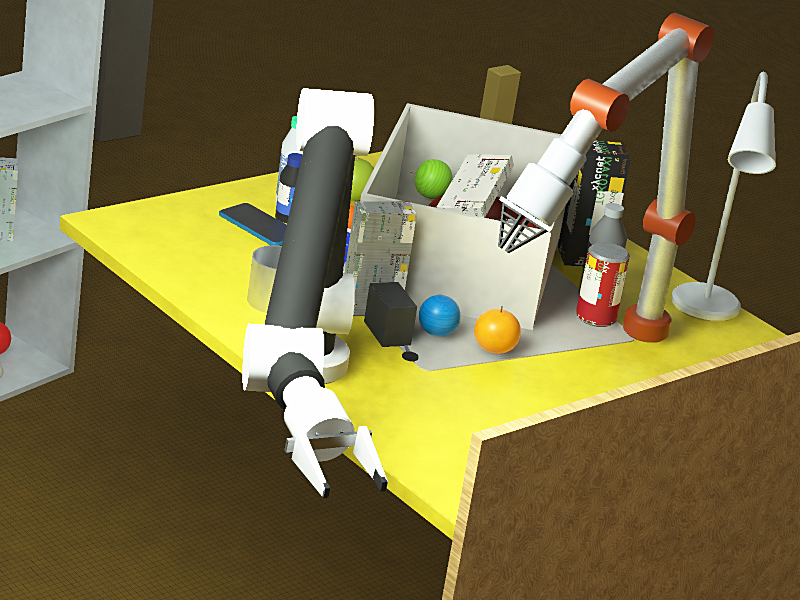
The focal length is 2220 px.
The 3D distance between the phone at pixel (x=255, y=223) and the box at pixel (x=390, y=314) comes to 0.4 m.
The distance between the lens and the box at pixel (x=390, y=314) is 3.3 m.
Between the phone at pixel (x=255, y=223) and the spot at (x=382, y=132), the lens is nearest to the phone at pixel (x=255, y=223).
